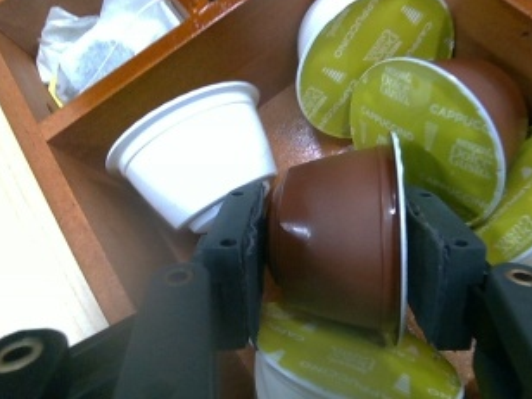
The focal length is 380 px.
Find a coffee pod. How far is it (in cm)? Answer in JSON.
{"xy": [448, 102], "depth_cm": 9.3}
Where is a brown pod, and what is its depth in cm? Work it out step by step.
Position in the image: (335, 228)
Opposite edges: (270, 242), (401, 239)
Apparent span = √((401 − 270)² + (242 − 239)²) = 131 px
Physical span ≈ 2.7 cm
Distance = focal length × physical span / apparent span = 380 × 2.7 / 131 = 7.8 cm
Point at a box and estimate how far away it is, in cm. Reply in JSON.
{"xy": [522, 30], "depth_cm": 9.8}
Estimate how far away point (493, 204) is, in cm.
9.2
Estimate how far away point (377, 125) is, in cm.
11.6
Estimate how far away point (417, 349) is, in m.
0.08
